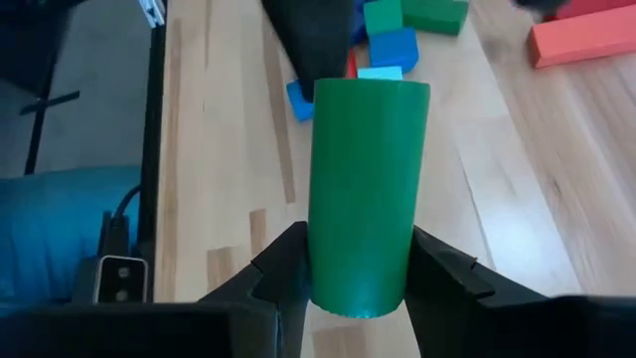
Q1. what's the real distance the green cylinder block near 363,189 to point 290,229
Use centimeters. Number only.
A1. 3.1

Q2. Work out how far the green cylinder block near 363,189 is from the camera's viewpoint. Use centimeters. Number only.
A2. 8.1

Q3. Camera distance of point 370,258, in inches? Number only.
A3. 3.3

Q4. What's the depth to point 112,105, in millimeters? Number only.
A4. 1613

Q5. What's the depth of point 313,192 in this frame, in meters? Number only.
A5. 0.090

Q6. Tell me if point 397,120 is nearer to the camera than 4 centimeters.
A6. no

